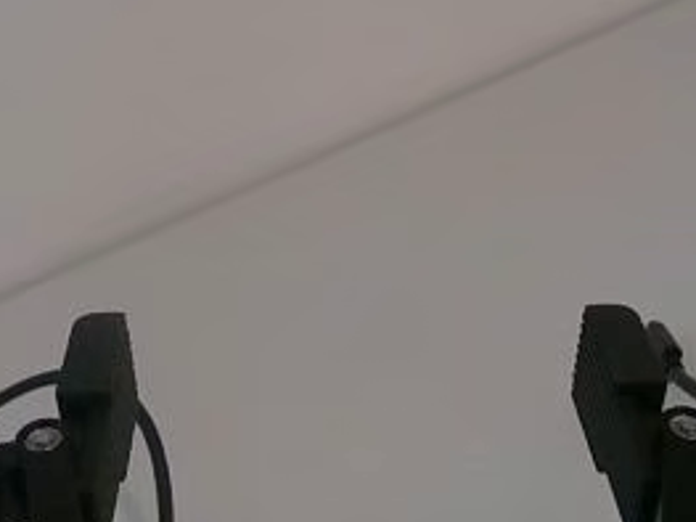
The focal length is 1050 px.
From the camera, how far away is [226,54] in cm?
50.7

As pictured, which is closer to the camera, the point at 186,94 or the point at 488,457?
the point at 488,457

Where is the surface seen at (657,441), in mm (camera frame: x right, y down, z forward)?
(44, 26, 150)

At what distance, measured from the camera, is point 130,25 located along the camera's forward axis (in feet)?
1.551

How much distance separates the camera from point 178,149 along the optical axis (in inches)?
20.07

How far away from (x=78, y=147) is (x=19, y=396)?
0.118m

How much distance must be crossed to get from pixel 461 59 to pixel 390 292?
195mm

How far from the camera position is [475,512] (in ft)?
1.110

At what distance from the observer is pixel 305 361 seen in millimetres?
426

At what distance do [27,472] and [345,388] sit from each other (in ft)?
0.873

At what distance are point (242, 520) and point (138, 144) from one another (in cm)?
21.2

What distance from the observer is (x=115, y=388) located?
159mm

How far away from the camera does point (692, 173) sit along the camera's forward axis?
48.5 cm

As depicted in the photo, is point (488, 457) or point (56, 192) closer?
point (488, 457)

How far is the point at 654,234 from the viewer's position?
447 mm

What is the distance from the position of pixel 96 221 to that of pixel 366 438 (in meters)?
0.193

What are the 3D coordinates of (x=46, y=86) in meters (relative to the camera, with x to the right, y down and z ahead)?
(-0.135, -0.078, 0.460)

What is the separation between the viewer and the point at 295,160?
55.2 cm

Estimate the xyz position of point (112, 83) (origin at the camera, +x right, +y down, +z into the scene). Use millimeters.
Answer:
(-109, -82, 478)

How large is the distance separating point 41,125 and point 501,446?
250 millimetres
